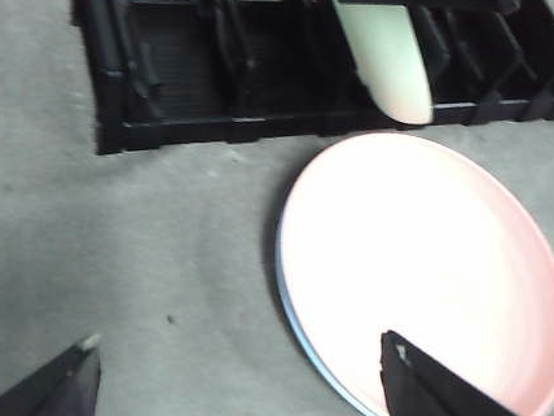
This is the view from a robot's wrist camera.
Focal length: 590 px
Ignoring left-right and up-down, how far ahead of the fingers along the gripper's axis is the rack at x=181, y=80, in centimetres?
31.4 centimetres.
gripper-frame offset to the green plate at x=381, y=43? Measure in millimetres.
Right by 74 millimetres; up by 44 millimetres; forward by 222 millimetres.
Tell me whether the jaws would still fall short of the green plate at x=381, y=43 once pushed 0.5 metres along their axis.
No.
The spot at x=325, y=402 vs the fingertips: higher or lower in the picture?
Lower.
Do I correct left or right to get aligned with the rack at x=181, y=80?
Left.
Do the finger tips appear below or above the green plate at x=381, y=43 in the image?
Below.
